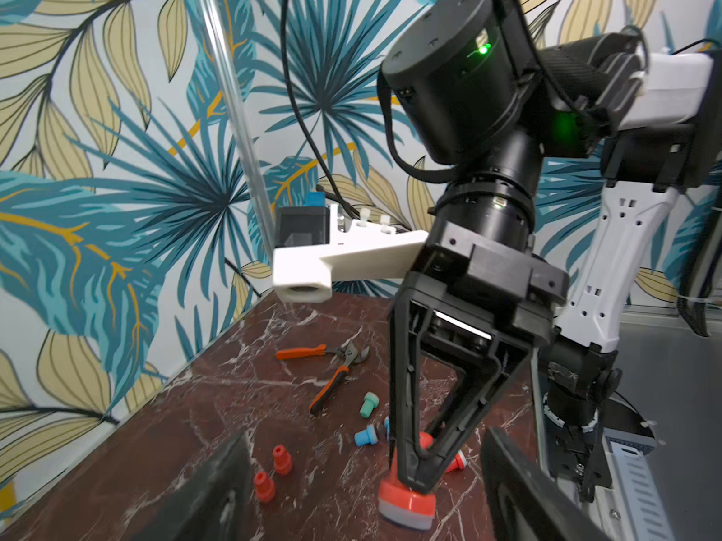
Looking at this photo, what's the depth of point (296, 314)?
32.5 in
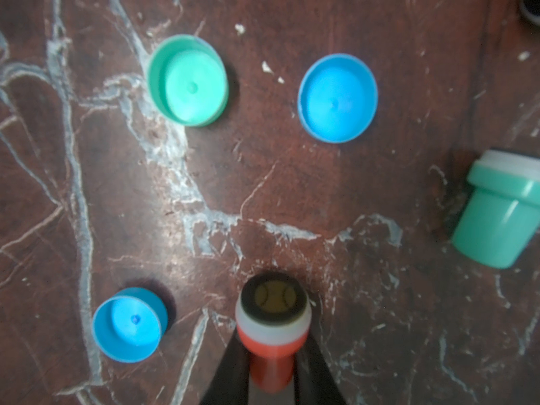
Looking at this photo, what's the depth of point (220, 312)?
3.8 in
